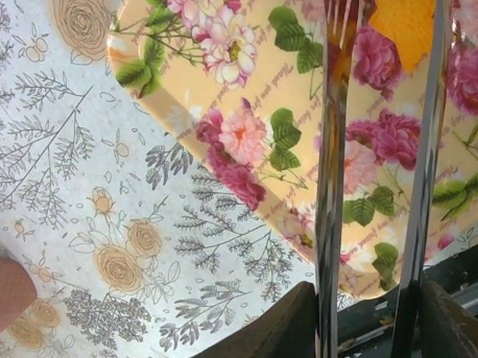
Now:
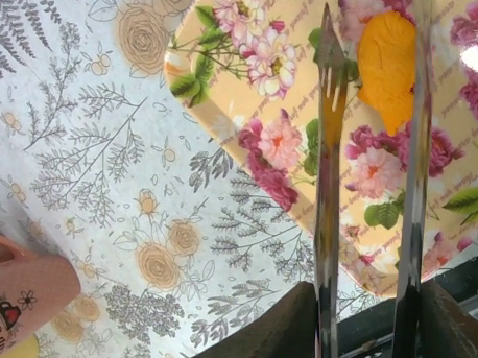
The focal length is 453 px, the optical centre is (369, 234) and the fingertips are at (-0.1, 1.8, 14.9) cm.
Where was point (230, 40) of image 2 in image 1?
[180, 21]
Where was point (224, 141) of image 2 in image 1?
[181, 135]
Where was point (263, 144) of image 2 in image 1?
[224, 137]
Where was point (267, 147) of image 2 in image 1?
[229, 140]
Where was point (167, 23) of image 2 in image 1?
[108, 2]
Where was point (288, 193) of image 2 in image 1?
[254, 190]
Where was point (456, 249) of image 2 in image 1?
[437, 248]
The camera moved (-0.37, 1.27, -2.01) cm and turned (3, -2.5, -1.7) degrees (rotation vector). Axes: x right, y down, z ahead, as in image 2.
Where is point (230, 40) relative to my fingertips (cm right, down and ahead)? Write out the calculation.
Match in image 1: (180, 21)
Lens distortion: small
With the camera's turn undone = (180, 21) rotated by (-3, 2.5, 1.7) degrees = (213, 48)
Parallax in x = 213 - 230 = -17 px
Pixels from centre = 213 - 369 = -156 px
Depth = (focal length * move right - pixels from centre * move ahead) / parallax = (453 * (-0.37) - (-156) * (-2.01)) / (-17) = (-167.61 - 313.56) / (-17) = -481.17 / (-17) = 28.3 cm
Right of the camera ~ -8.8 cm
Down from the camera ~ -12.3 cm
From the fingertips = (right, down, depth) - fingertips = (-8.8, -12.3, 28.3) - (-0.1, 1.8, 14.9) = (-8.7, -14.1, 13.4) cm
Would the fingertips close on that exact spot? no
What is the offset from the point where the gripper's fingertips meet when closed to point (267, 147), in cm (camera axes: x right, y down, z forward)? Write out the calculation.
Match in image 1: (229, 140)
Lens distortion: small
With the camera's turn undone = (229, 140) rotated by (-3, 2.5, 1.7) degrees = (254, 162)
Parallax in y = 162 - 147 = 15 px
Pixels from centre = 162 - 234 = -72 px
Depth = (focal length * move down - pixels from centre * move ahead) / parallax = (453 * 1.27 - (-72) * (-2.01)) / 15 = (575.31 - 144.72) / 15 = 430.59 / 15 = 28.7 cm
Right of the camera = (x - centre x) * depth / focal length = (267 - 369) * 28.7 / 453 = -6.5 cm
Down from the camera = (y - centre y) * depth / focal length = (147 - 234) * 28.7 / 453 = -5.5 cm
From the fingertips = (right, down, depth) - fingertips = (-6.5, -5.5, 28.7) - (-0.1, 1.8, 14.9) = (-6.4, -7.3, 13.8) cm
Would the fingertips close on that exact spot? no
